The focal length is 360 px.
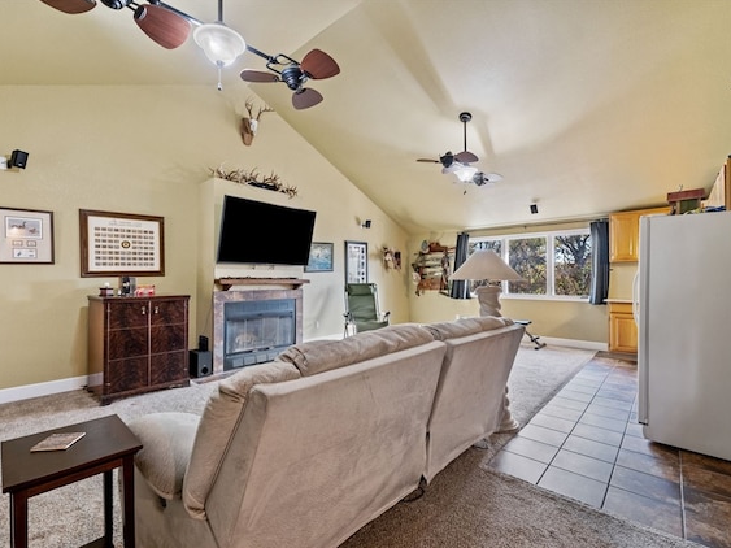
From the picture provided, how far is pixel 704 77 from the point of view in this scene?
3476mm

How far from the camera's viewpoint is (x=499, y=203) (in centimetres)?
606

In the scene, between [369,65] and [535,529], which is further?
[369,65]

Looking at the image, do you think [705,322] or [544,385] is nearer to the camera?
[705,322]

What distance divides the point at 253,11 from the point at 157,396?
141 inches

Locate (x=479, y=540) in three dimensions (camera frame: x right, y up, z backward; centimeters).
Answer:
(51, -119, -162)

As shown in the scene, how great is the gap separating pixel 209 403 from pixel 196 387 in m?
3.16

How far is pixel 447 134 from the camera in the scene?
4828mm

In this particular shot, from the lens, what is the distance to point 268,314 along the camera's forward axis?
4870 millimetres

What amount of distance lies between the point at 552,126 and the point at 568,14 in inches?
55.7

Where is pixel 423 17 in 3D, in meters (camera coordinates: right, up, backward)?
(0.53, 2.36, -3.32)

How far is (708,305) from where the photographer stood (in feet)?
8.03

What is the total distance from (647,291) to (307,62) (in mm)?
3017

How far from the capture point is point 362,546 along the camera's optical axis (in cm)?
157

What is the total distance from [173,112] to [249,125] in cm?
97

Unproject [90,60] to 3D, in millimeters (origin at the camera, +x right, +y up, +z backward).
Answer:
(-2448, 1894, -3050)

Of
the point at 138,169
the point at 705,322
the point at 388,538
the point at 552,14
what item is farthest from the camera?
the point at 138,169

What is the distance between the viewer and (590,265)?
609 cm

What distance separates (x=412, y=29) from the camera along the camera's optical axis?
3481mm

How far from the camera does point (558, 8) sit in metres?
3.02

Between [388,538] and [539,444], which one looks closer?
[388,538]

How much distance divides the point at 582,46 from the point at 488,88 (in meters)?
0.87

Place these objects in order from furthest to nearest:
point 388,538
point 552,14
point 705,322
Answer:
point 552,14 → point 705,322 → point 388,538
